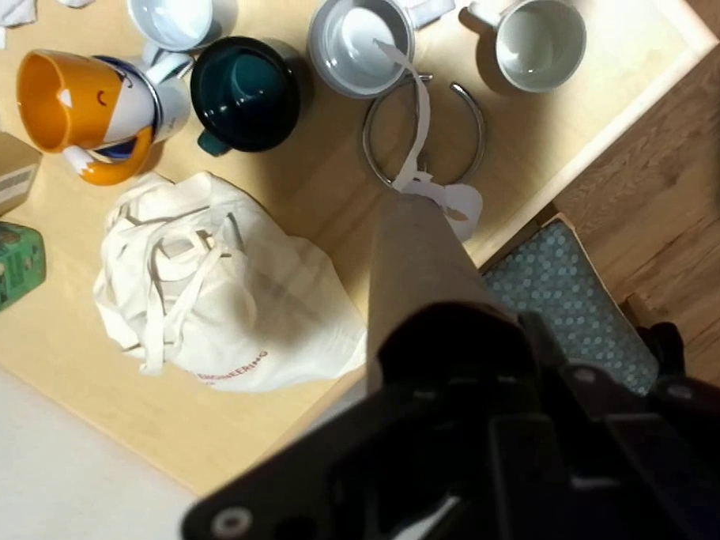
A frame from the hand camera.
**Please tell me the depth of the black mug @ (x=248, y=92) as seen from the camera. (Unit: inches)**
About 24.2 inches.

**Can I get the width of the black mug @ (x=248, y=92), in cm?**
About 10.1 centimetres across.

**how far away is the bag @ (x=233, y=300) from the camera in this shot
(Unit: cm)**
That's 59.9 centimetres.

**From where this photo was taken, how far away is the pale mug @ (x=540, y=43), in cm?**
Roughly 53.8 centimetres from the viewpoint.

